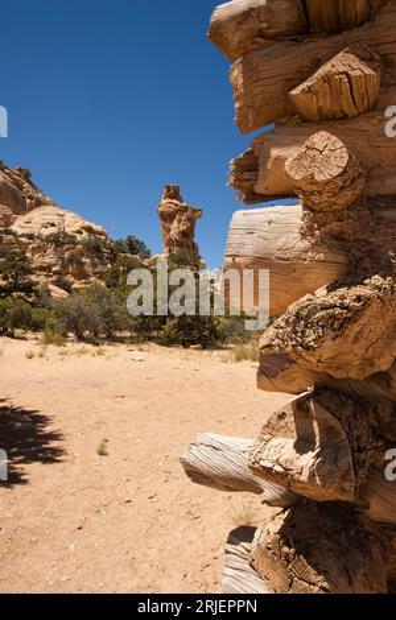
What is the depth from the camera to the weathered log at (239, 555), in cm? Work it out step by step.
Edges: (245, 525), (245, 593)
Real span parallel to the image plane: about 38.3 cm
Span in the image = 593 - 525 = 68 px
Focal length: about 390 px
Distance from the camera = focal length * real span / span in the image = 390 * 38.3 / 68 = 219.7 cm
